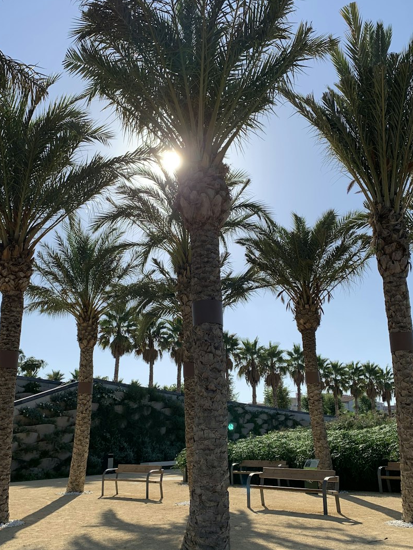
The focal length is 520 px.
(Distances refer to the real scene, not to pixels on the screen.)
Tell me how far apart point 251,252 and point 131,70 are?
9.40m

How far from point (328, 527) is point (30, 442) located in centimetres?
1626

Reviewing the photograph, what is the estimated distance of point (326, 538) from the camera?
24.0ft

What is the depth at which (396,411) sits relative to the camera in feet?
28.9

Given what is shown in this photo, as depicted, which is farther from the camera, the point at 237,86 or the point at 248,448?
the point at 248,448

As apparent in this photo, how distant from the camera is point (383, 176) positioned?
9.51 metres

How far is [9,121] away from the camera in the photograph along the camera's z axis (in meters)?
10.2

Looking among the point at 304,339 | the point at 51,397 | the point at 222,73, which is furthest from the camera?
the point at 51,397

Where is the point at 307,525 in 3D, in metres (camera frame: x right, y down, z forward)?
(1.66, 4.14, 8.38)

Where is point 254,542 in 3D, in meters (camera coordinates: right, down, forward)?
(0.68, 3.79, 7.15)

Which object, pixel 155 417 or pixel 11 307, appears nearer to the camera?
pixel 11 307

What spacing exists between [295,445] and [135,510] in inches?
277

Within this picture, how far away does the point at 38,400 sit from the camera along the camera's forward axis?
76.5 feet

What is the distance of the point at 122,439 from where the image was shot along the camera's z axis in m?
25.1

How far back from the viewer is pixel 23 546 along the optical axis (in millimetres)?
7323

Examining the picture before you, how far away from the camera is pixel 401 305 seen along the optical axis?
29.3ft

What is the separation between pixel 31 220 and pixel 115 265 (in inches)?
191

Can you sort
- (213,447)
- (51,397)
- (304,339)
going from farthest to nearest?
(51,397), (304,339), (213,447)

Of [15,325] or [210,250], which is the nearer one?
[210,250]

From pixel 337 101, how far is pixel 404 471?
22.8 feet

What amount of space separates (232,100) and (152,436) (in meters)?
22.1

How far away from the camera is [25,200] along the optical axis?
1029 cm

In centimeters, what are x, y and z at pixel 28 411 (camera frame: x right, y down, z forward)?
(-771, 592, 2200)
